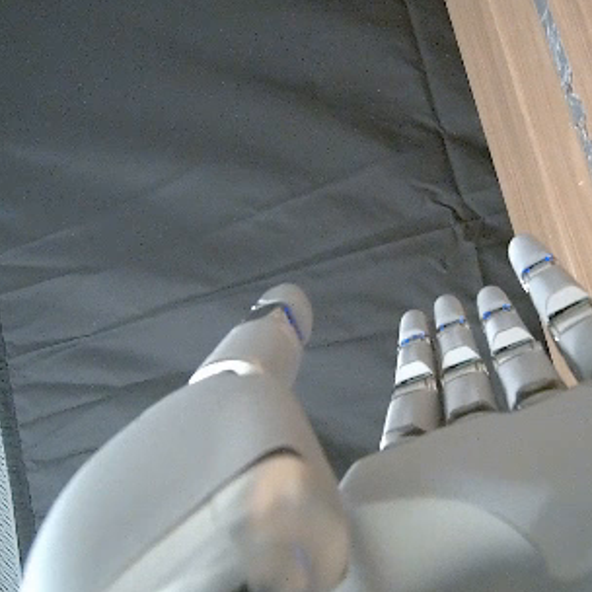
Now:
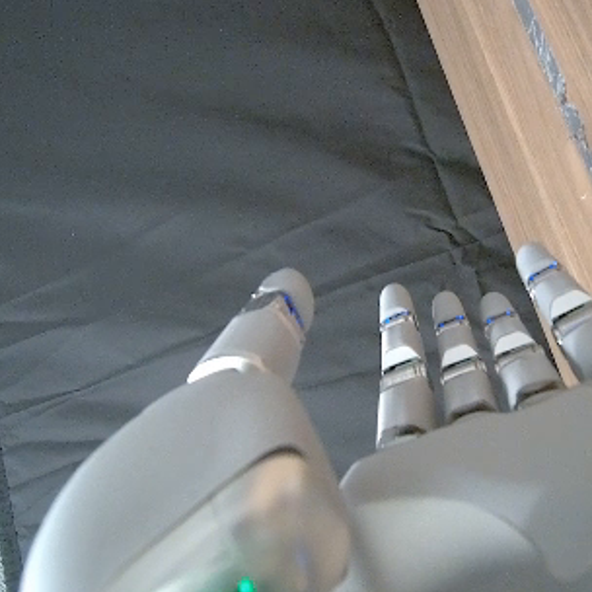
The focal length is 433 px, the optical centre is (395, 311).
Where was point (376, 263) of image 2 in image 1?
[381, 234]
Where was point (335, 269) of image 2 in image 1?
[341, 236]
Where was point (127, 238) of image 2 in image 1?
[138, 192]
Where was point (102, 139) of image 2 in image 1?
[115, 90]
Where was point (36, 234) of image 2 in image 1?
[47, 181]
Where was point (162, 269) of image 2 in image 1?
[172, 225]
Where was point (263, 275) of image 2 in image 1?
[270, 237]
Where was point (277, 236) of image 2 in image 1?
[285, 200]
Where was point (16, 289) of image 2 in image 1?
[27, 234]
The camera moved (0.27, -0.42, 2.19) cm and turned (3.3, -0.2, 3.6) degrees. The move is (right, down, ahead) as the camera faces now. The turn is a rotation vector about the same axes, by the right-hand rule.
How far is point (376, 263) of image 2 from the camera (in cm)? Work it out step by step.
Same point in image 1: (381, 234)
Lens distortion: small, but non-square pixels can throw off triangulation
Depth by eye ≈ 55.0 cm
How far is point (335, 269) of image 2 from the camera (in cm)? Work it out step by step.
Same point in image 1: (341, 236)
Lens distortion: small, but non-square pixels can throw off triangulation
Depth by eye ≈ 56.1 cm
